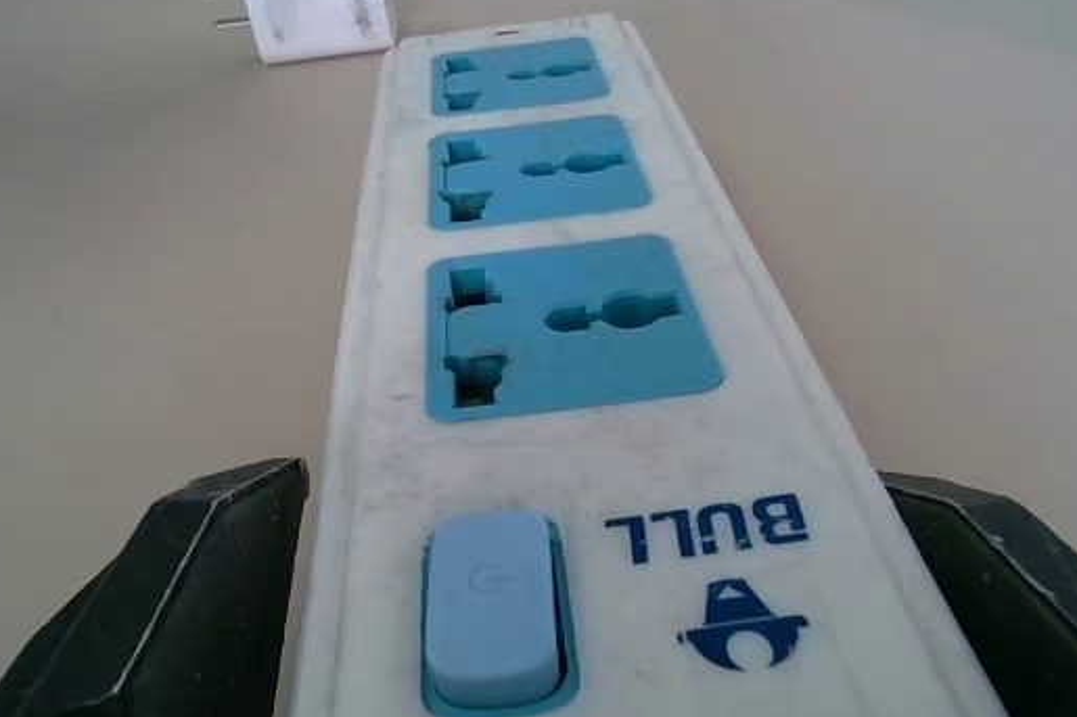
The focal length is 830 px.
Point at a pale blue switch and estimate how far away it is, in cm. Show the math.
Location: (490, 598)
Endpoints: (482, 513), (496, 707)
Span in the image = √((496 − 482)² + (707 − 513)²) = 195 px
Actual span ≈ 1.7 cm
Distance = focal length × actual span ÷ span in the image = 830 × 1.7 ÷ 195 = 7.2 cm
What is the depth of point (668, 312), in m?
0.10
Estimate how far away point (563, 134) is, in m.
0.14
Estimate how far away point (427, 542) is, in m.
0.08
